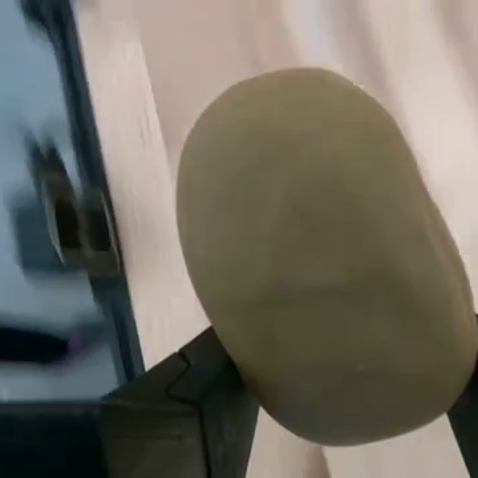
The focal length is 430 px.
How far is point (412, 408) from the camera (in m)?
0.075
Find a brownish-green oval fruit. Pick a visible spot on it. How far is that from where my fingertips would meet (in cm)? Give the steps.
Where the fingertips would meet: pixel (343, 315), depth ≈ 10.9 cm
Brownish-green oval fruit: pixel (324, 263), depth ≈ 6.9 cm
Ahead = object depth - fingertip depth = 6.9 - 10.9 = -4.0 cm
Right of the fingertips ≈ -0.7 cm
Down from the fingertips ≈ -1.5 cm
Total distance = √(ahead² + right² + down²) = √((-4.0)² + (-0.7)² + (-1.5)²) = 4.3 cm
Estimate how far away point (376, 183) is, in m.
0.067
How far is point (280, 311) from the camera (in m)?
0.072
